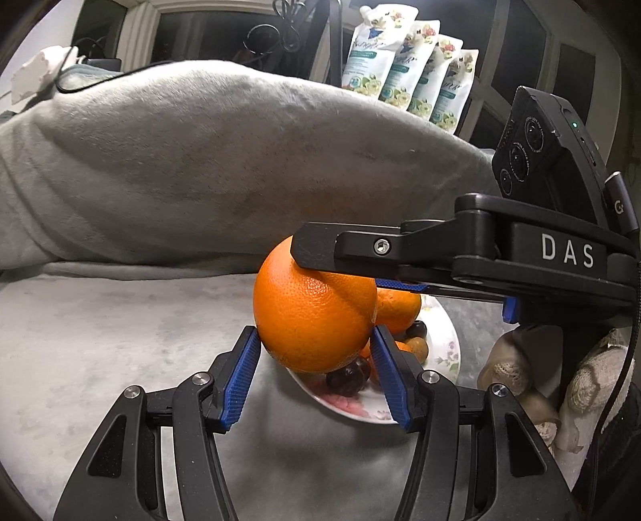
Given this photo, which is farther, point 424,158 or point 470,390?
point 424,158

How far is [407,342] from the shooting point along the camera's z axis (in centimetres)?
20.6

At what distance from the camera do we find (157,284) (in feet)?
0.698

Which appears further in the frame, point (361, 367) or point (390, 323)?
point (390, 323)

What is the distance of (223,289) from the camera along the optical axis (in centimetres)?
23.2

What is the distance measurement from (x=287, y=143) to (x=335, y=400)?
19.2 centimetres

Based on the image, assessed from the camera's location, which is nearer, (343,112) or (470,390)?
(470,390)

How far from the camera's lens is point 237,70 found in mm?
142

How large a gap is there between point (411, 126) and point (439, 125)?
0.959ft

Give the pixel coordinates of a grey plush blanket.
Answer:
[100, 352]

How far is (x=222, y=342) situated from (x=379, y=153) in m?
0.221

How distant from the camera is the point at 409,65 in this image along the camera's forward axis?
304 mm

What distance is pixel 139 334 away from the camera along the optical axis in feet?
0.551

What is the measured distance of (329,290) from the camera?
106 millimetres

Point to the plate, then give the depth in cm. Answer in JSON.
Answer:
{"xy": [444, 352], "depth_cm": 20.4}

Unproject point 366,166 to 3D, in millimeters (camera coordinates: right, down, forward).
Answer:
(48, -94, 216)

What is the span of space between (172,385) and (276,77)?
0.257 m

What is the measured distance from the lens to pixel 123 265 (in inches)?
8.11

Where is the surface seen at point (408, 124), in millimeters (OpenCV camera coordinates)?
(92, -142, 204)
